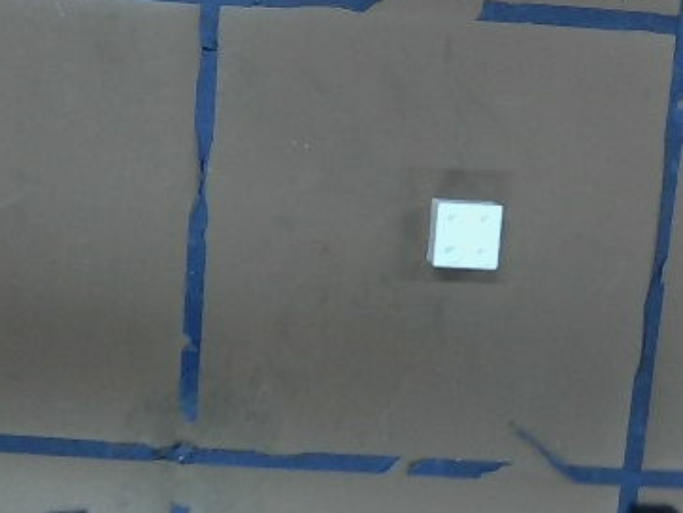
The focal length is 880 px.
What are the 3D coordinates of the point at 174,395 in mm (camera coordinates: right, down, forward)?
(-88, 73, 461)

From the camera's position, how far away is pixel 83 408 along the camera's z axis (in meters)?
0.458

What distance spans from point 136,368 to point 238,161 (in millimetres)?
121

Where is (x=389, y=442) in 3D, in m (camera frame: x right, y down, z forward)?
(0.025, 0.098, 0.473)

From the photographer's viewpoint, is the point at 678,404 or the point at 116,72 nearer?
the point at 116,72

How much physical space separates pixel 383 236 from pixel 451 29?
0.110 m

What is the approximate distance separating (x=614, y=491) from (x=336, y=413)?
0.155 meters

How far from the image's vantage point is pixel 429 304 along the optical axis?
46.1cm

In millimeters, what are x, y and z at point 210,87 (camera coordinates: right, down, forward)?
(-66, -85, 434)

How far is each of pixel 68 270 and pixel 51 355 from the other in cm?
4.6

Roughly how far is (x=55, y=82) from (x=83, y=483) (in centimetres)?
21.1

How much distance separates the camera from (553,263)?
46.2 centimetres

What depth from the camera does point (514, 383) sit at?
18.58 inches

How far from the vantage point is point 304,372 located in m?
0.463

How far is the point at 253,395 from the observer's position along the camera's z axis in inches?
18.24

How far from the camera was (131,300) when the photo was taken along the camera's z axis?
1.477 feet

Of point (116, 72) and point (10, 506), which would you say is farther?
point (10, 506)

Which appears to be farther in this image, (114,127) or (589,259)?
(589,259)

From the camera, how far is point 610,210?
45.9cm

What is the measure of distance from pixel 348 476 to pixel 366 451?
0.017 m

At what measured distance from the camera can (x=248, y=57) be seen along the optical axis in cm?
43.3
